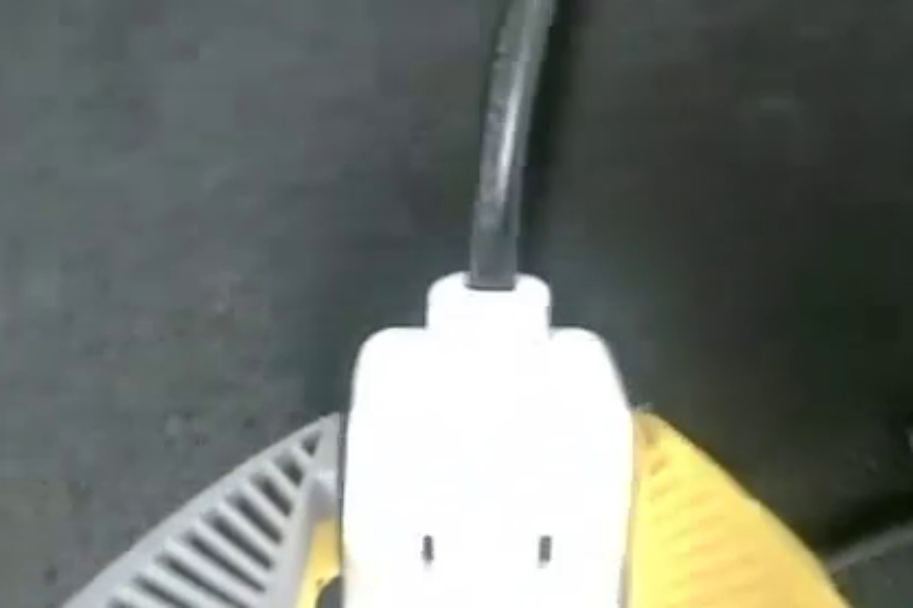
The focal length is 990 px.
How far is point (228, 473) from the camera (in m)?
0.110
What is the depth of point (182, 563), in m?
0.095
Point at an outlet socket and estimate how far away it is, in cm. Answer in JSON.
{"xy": [489, 525], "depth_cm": 9.3}
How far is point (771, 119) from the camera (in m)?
0.094
